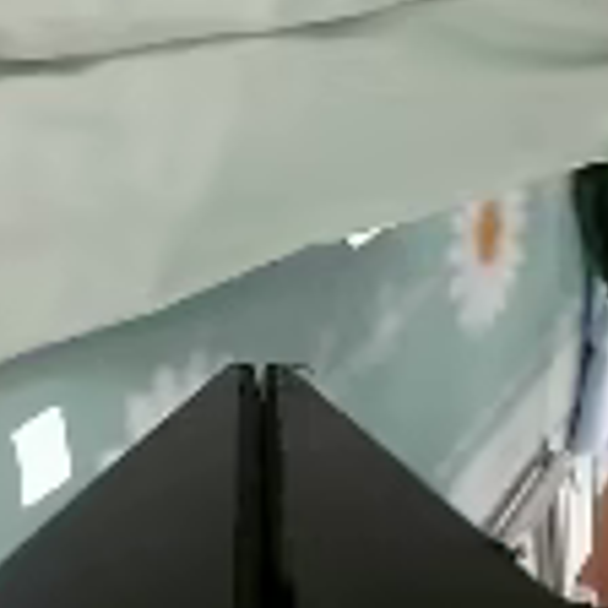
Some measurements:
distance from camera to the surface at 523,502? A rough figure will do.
It's roughly 83 cm from the lens.
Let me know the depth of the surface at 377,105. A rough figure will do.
I'd say 53 cm.
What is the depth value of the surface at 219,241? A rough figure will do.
Depth: 48 cm.
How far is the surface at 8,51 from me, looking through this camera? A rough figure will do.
It's 38 cm away.
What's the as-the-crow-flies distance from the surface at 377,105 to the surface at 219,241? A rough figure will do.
Roughly 10 cm.
